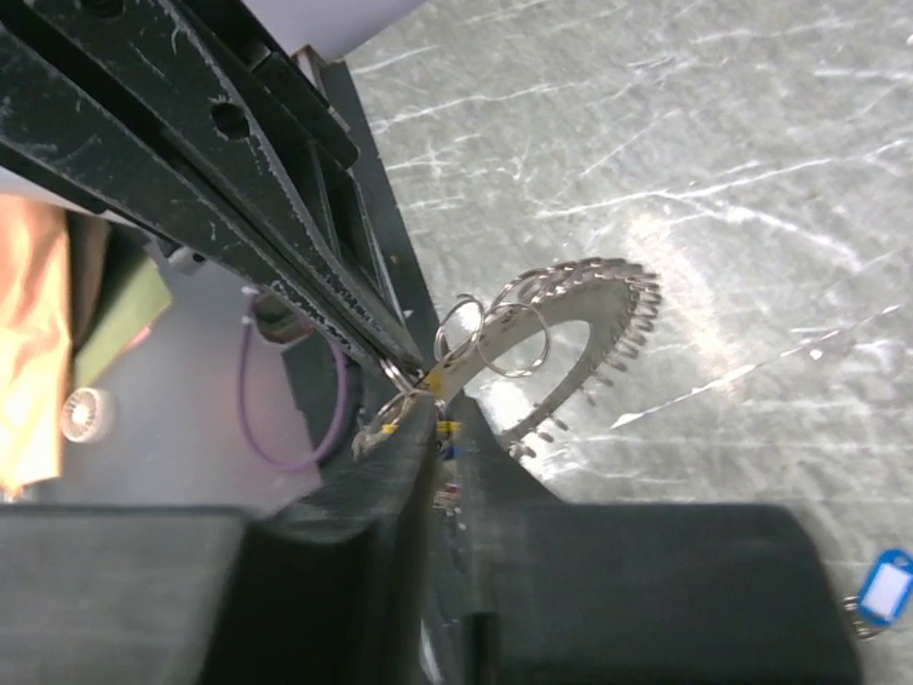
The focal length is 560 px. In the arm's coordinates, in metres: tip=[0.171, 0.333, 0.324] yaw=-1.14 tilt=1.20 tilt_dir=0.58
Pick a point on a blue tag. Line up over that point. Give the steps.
Blue tag: pixel (886, 591)
Where the gripper would land: (614, 474)
Offset right in the image ≈ 0.161 m
Offset up in the image ≈ -0.075 m
Image right, in the arm's axes = (cos(yaw), sin(yaw)) = (cos(-1.14), sin(-1.14)) = (0.418, -0.909)
Image up, in the arm's axes = (-sin(yaw), cos(yaw)) = (0.909, 0.418)
Move = offset right × image right + offset up × image up = 0.161 × (0.418, -0.909) + (-0.075) × (0.909, 0.418) = (-0.001, -0.178) m
Target = tip + move = (0.171, 0.333) + (-0.001, -0.178) = (0.170, 0.155) m
Length of the move = √((-0.001)² + (-0.178)²) = 0.178 m
Lined up before the move (within 0.02 m)? 0.178 ≥ 0.02, so no
